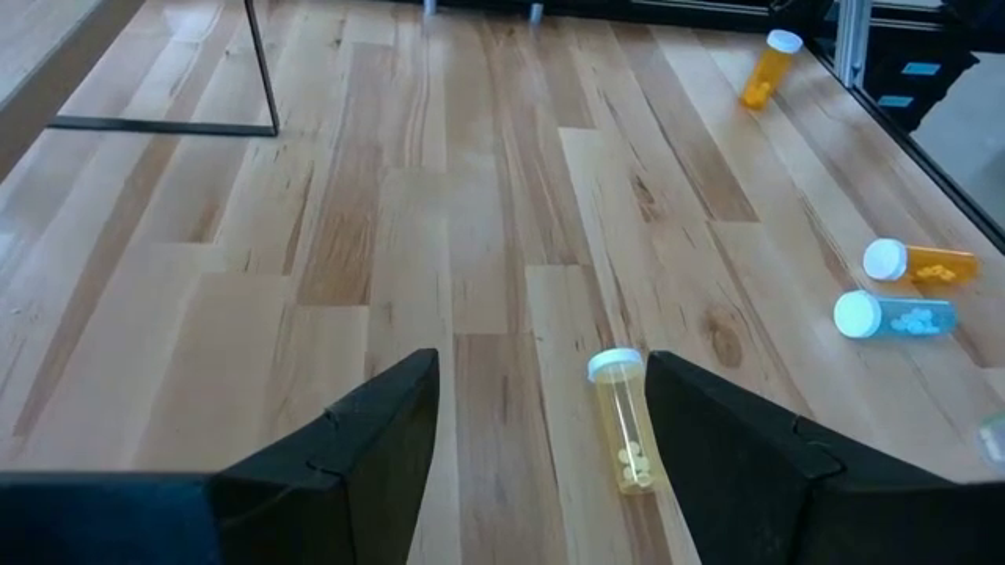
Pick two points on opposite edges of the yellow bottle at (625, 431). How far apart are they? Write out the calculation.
True size ≈ 6.6 cm
Endpoints: (612, 348), (635, 494)
Size in the image = √((635 - 612)² + (494 - 348)²) = 148 px
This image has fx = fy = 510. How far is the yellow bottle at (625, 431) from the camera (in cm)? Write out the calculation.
Distance = focal length · true size / size in the image = 510 · 6.6 / 148 = 22.7 cm
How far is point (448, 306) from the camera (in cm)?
27.8
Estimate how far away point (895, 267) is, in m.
0.317
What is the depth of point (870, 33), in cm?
56.4
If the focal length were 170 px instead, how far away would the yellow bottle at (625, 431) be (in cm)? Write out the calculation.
Distance = focal length · true size / size in the image = 170 · 6.6 / 148 = 7.6 cm
